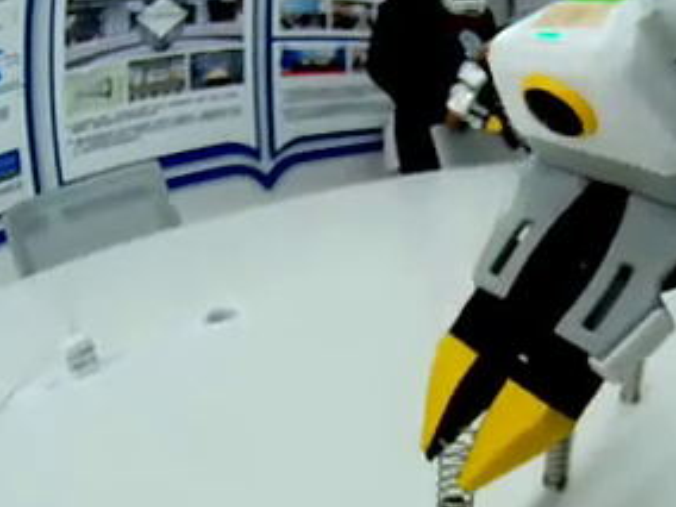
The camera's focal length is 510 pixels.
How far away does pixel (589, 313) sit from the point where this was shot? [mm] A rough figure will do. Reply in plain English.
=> Roughly 152 millimetres from the viewpoint.
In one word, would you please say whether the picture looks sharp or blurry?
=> Blurry
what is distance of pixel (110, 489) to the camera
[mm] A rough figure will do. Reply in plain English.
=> 308 millimetres, roughly.
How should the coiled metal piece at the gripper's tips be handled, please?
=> Please grip it gently and keep it upright so that the coils do not bend or slip.
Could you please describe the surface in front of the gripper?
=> It is a smooth, white tabletop.
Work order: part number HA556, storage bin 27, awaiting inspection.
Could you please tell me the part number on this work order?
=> The part number is HA556.
